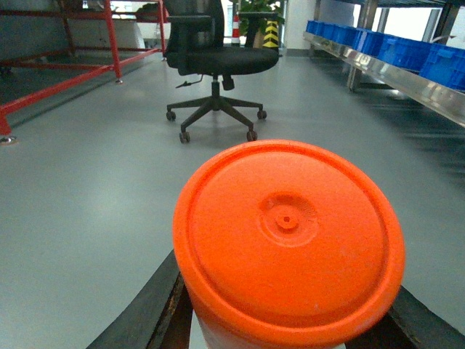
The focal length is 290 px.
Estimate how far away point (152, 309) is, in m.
0.07
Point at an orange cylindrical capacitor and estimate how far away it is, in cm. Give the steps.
Position in the image: (288, 240)
Edges: (173, 244), (404, 244)
Span in pixels = 404 - 173 = 231 px
Real span ≈ 5.0 cm
Distance from the camera = focal length × real span / span in pixels = 290 × 5.0 / 231 = 6.3 cm
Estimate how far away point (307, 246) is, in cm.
6.3
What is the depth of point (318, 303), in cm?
6.0
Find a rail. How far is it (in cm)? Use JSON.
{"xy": [398, 74], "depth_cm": 155.6}
